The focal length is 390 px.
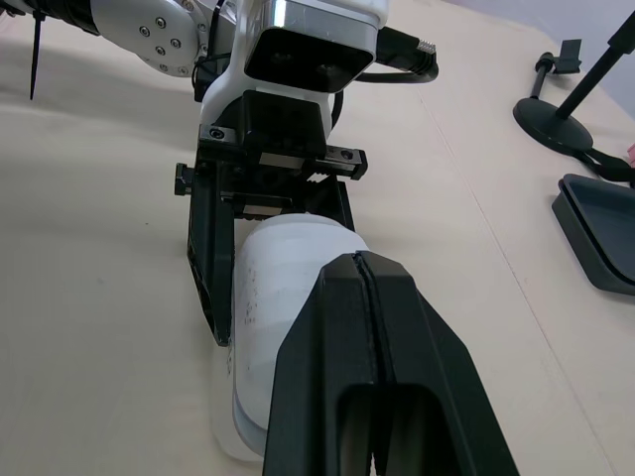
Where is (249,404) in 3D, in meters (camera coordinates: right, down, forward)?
(-0.018, 0.041, 0.094)

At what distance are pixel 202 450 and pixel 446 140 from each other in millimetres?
339

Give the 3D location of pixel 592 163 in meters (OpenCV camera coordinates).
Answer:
(0.295, -0.081, 0.423)

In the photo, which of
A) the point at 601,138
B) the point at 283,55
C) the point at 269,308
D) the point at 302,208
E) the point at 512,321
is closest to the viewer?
the point at 269,308

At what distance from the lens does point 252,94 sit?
0.539 ft

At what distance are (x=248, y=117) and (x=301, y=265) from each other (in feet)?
0.26

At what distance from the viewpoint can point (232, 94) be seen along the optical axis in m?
0.17

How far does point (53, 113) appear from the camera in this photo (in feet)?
0.87

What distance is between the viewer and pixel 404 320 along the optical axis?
2.54 inches

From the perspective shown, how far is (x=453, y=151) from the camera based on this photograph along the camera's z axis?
377 millimetres

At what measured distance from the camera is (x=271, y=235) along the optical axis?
11.7 cm

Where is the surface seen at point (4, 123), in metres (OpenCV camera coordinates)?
(-0.207, -0.074, 0.250)

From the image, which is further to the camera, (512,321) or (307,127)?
(512,321)

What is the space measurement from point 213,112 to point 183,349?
4.47 inches

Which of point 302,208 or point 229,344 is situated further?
point 302,208

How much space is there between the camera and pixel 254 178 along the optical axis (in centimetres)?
17.2

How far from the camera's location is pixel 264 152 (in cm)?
16.0

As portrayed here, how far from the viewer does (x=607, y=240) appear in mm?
340

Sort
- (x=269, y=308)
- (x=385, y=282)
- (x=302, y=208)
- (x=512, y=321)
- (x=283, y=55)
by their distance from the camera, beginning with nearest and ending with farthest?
(x=385, y=282)
(x=269, y=308)
(x=283, y=55)
(x=302, y=208)
(x=512, y=321)

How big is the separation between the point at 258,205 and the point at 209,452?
0.356 feet

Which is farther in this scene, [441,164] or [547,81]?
[547,81]

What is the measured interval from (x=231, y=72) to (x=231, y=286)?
93 millimetres

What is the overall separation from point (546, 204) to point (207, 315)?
0.35 metres
